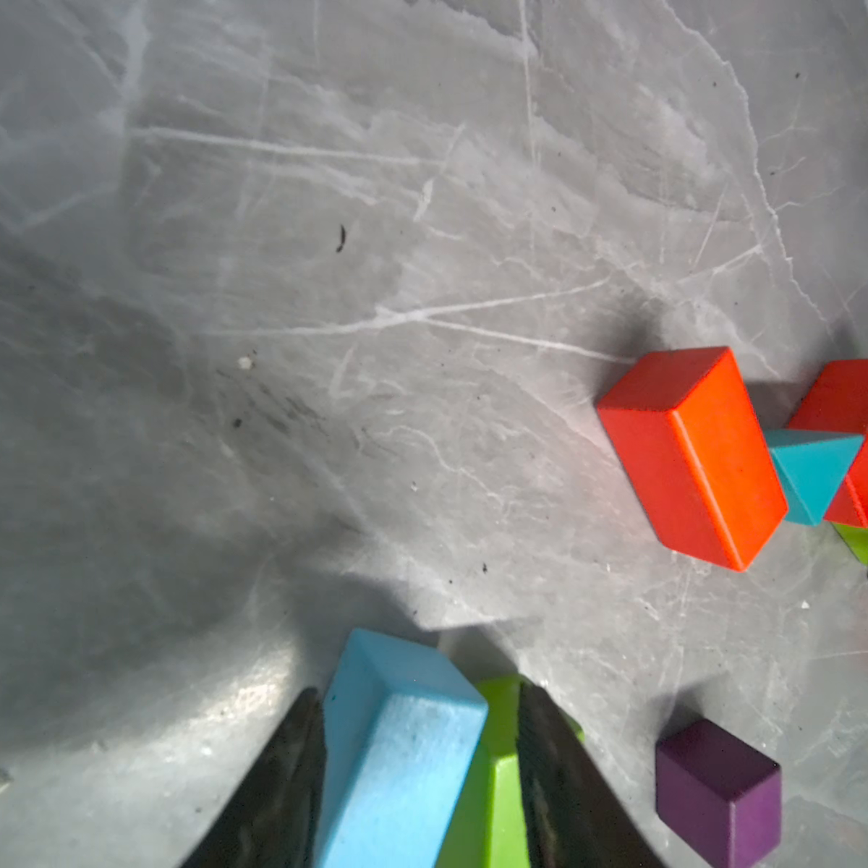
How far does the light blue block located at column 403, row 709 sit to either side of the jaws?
left 7 millimetres

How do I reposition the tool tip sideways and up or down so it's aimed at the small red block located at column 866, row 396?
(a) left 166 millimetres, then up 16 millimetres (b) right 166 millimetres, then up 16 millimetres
(b) right 166 millimetres, then up 16 millimetres

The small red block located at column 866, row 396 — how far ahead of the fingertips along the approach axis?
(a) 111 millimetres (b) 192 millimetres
(a) 111 millimetres

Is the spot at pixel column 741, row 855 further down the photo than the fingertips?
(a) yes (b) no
(a) yes

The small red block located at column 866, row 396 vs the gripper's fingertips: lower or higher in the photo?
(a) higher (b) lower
(a) higher

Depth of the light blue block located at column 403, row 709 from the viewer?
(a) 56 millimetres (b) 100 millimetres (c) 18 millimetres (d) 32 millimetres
(b) 100 millimetres

